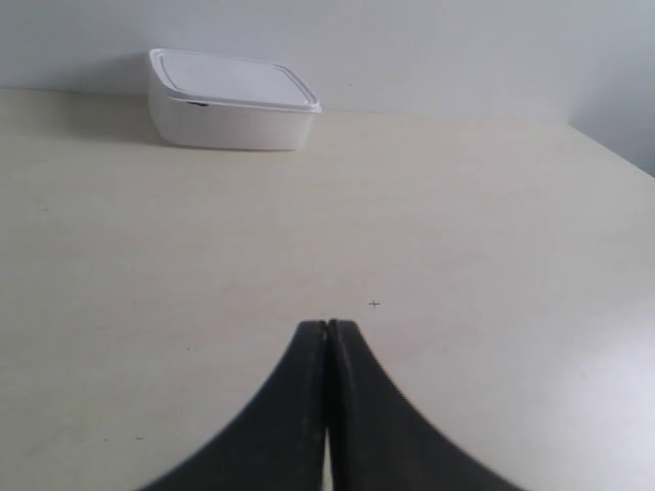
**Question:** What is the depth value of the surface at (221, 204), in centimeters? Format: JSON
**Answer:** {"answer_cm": 48.6}

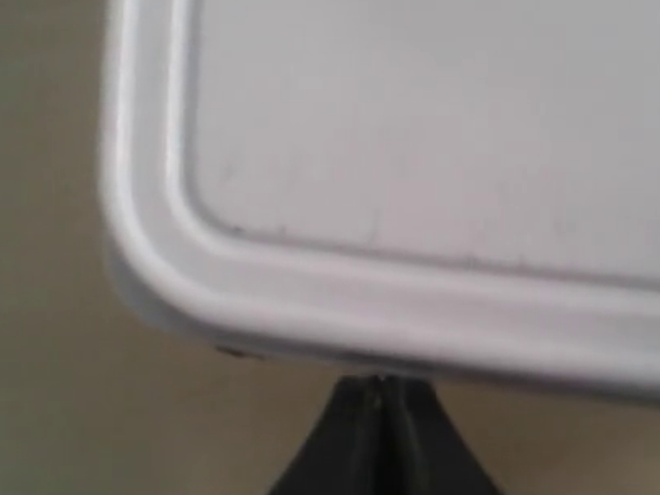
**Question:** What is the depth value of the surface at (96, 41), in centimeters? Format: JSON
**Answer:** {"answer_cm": 20.4}

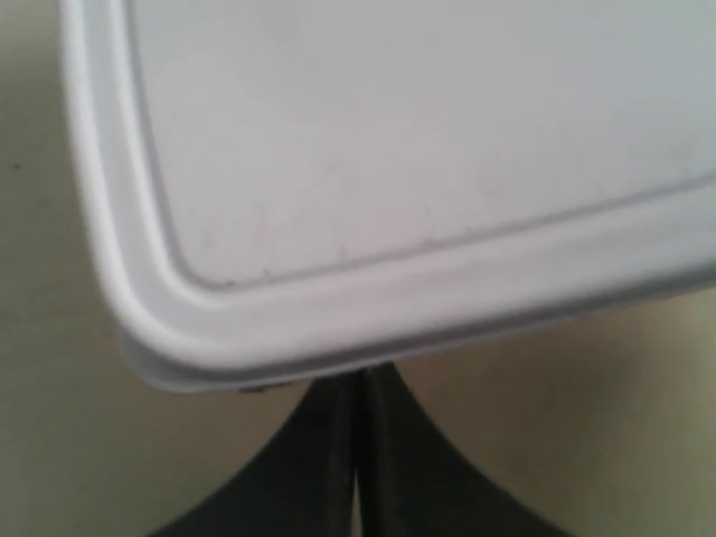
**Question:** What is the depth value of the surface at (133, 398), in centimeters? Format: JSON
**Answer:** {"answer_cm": 16.0}

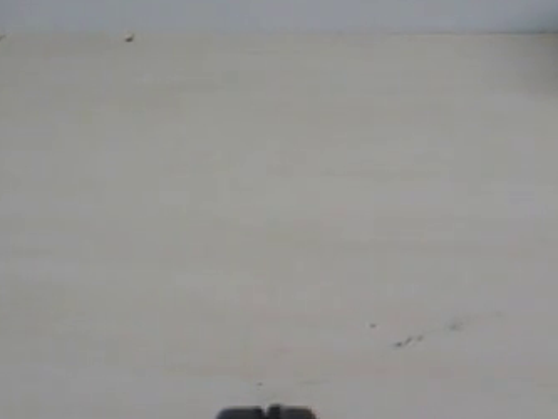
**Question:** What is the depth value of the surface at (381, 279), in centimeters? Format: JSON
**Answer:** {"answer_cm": 41.7}

